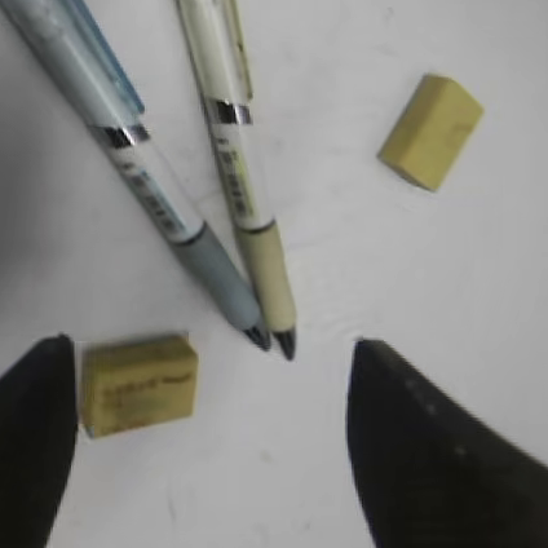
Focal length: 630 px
For an arm entering from the right edge of the camera's view, which of the blue pen at (124, 140) or the cream pen at (230, 140) is first in line? Format: JSON
=> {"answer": "the cream pen"}
Splitting the image with a vertical line between the cream pen at (230, 140) and the blue pen at (124, 140), is the cream pen at (230, 140) in the left or right part? Format: JSON
=> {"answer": "right"}
